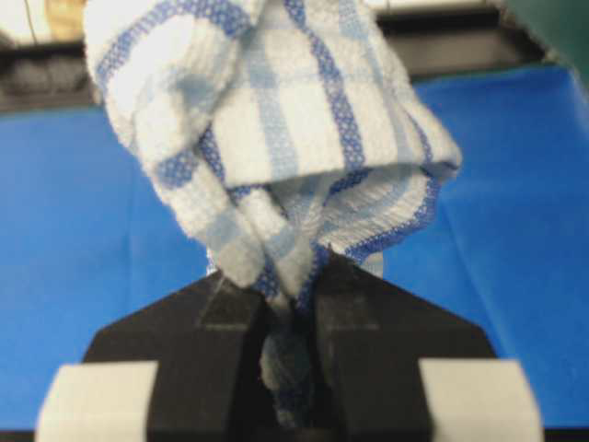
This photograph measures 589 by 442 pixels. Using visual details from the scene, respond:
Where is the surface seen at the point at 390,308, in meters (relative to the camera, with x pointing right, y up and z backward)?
(0.015, -0.012, -0.093)

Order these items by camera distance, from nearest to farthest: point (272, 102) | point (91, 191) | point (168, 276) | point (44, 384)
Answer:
point (272, 102), point (44, 384), point (168, 276), point (91, 191)

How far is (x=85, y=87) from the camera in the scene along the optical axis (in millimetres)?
766

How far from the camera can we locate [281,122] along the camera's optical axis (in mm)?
105

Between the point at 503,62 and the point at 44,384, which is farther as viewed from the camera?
the point at 503,62

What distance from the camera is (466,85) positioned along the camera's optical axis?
2.378ft

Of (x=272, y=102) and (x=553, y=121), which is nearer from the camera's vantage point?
(x=272, y=102)

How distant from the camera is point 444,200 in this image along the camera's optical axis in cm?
56.9

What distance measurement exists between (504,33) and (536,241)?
43.6 cm

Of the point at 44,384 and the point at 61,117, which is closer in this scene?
the point at 44,384

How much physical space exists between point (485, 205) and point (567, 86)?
250 millimetres

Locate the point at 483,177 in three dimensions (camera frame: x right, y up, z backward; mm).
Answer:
(190, 53, -592)

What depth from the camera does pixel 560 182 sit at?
1.906 feet

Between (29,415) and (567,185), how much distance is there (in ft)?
1.67

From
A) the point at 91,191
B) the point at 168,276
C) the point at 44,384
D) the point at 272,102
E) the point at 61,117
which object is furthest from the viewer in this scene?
the point at 61,117

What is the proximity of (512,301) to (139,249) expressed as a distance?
0.32 m

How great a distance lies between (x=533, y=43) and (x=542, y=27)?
0.146ft

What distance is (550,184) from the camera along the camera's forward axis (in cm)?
57.9

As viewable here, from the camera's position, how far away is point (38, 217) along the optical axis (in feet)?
1.89

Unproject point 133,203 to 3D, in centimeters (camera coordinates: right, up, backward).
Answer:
(-15.3, 2.6, -58.4)

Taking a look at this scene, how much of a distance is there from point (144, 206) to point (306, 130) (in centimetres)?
49.7

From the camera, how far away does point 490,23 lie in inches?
34.07

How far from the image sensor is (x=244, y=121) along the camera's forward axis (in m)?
0.10
